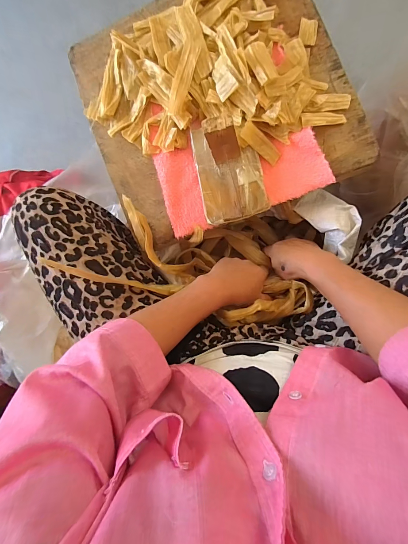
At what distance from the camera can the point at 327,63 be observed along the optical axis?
0.40m

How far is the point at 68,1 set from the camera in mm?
911

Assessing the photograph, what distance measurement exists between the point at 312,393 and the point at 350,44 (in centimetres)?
93.3

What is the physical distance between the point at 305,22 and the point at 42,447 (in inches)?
22.35

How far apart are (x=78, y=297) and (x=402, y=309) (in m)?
0.38

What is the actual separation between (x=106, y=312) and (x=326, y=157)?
1.221 feet

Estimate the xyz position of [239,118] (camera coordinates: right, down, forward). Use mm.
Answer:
(49, -214, 398)

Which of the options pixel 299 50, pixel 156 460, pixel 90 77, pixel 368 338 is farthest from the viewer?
pixel 90 77

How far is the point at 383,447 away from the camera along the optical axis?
18.9 centimetres

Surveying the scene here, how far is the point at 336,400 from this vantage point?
230 millimetres

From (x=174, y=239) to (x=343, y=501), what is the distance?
1.160 feet

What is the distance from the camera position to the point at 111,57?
44.1 centimetres

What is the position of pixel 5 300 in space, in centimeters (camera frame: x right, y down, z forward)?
(-37.7, 5.3, 54.0)

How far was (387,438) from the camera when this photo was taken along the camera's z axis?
19.3 centimetres

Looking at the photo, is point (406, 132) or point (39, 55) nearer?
point (406, 132)

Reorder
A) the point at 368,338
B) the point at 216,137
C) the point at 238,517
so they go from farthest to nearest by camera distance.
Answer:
the point at 216,137 → the point at 368,338 → the point at 238,517

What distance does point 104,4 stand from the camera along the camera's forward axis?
2.954 ft

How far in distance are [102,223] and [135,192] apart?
0.07 metres

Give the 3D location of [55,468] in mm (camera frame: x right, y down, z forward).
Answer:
(-101, 133, 194)

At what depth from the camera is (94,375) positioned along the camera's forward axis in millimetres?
256

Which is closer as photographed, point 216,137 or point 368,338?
point 368,338

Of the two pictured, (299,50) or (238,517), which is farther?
(299,50)

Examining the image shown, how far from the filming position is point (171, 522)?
0.17 meters
